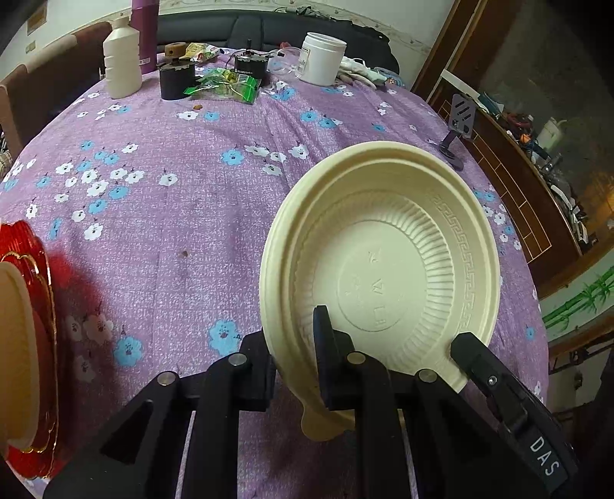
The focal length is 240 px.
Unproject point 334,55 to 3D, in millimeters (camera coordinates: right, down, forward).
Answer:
(75, -376, 332)

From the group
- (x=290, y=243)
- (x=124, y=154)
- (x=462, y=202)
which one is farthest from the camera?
(x=124, y=154)

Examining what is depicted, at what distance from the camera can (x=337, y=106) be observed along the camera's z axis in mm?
352

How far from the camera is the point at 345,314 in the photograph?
0.441ft

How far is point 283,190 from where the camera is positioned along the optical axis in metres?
0.214

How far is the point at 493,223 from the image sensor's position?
0.964 ft

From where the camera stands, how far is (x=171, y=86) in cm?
25.5

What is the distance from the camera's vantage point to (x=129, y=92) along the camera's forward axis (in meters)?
0.266

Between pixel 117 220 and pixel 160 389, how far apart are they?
16.9 centimetres

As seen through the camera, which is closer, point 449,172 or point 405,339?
point 449,172

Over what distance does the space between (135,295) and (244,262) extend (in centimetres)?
8.7

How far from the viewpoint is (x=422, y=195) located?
0.425 ft

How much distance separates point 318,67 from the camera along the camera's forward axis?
13.97 inches

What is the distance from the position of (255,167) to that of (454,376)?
9.36 inches

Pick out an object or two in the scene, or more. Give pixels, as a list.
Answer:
- red plate (27, 276)

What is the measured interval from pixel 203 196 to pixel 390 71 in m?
1.287

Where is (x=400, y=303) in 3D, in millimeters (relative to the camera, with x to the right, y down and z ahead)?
(68, 33, 140)

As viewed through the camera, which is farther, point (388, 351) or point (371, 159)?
point (388, 351)
